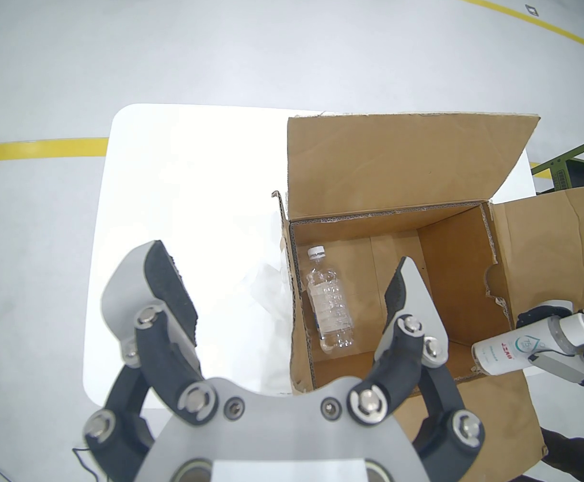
The distance from the camera to the point at (58,360) is 854 millimeters.
The point at (234,58) lies at roughly 1244 millimeters from the camera.
Of the point at (52,76) and the point at (404,253), nearest the camera position is the point at (404,253).
In camera coordinates, the point at (152,311) has a depth of 79 millimeters.
Along the camera's viewing axis, the point at (340,257) is 453 millimeters out.
The real-world distance between the point at (340,257) and the point at (58,360) is approximately 1249 millimeters.
